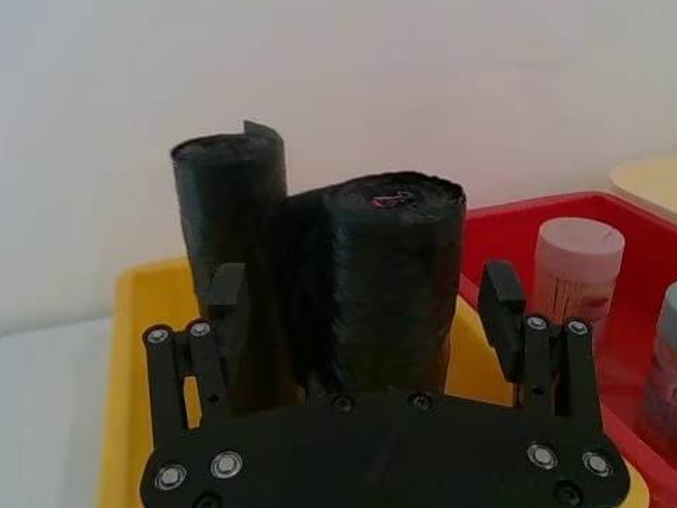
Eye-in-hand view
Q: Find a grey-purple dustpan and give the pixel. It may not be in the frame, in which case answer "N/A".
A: N/A
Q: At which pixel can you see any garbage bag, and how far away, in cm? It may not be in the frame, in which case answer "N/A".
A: (389, 269), 16.7cm
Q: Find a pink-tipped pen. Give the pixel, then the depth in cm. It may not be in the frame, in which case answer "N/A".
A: N/A
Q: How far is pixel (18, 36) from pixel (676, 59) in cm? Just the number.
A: 52.3
